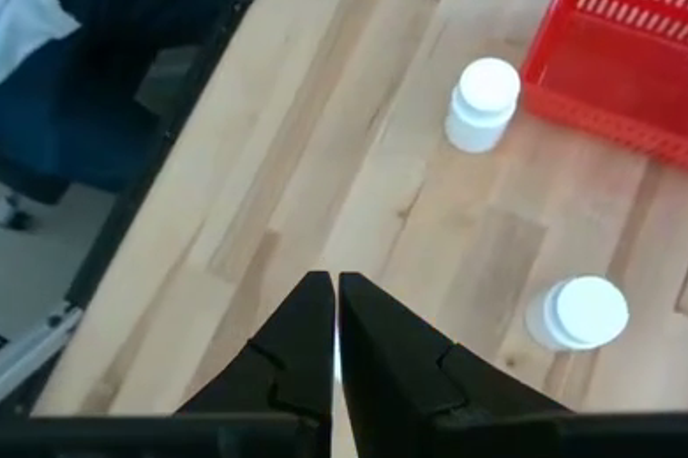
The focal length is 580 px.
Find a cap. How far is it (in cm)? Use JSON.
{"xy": [590, 307], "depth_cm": 32.1}
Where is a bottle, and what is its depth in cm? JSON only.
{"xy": [484, 96], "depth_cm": 34.8}
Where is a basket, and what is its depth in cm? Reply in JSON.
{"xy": [673, 60], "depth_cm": 40.0}
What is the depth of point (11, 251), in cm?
124.0
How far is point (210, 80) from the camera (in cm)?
46.0
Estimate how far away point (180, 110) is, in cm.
45.7
